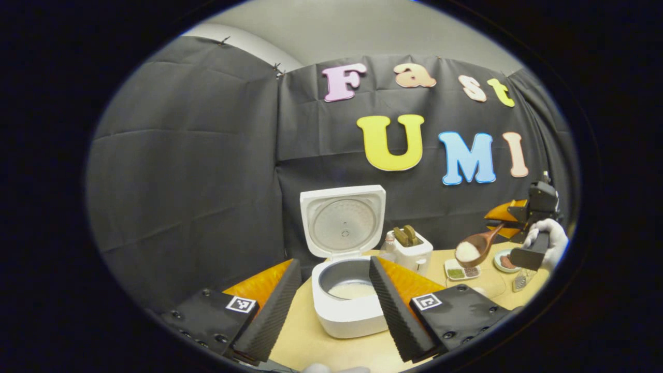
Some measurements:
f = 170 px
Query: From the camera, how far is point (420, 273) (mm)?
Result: 472 mm
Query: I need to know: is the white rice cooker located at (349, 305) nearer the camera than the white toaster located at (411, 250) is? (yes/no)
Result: yes
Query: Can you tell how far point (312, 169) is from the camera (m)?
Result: 0.942 m
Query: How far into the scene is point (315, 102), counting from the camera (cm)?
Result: 90.0 cm
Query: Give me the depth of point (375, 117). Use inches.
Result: 31.1 in
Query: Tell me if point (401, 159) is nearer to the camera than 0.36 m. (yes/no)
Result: no
